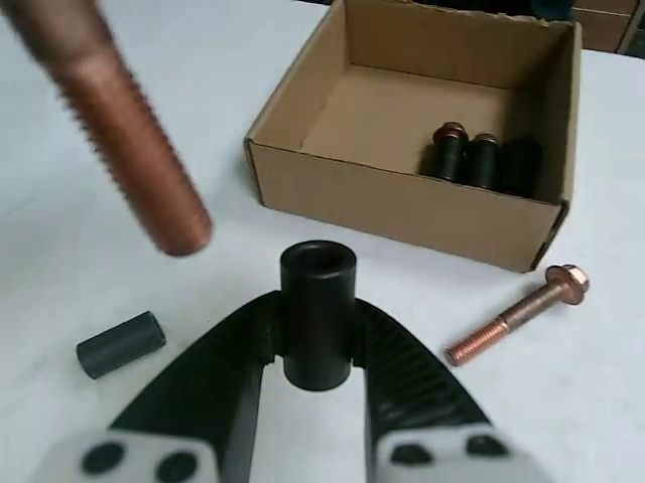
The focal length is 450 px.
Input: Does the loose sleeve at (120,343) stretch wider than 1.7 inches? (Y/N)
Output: N
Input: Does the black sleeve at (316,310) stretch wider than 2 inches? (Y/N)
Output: N
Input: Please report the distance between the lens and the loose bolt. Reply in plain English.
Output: Looks like 8.2 inches.
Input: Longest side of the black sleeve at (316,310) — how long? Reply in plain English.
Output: That's around 1.7 inches.
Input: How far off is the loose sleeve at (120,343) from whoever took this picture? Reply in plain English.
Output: About 7.9 inches from the camera.
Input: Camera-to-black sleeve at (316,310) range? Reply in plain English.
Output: 4.6 inches from the camera.
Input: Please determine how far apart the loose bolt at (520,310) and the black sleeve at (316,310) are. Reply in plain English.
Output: The distance is about 5.1 inches.
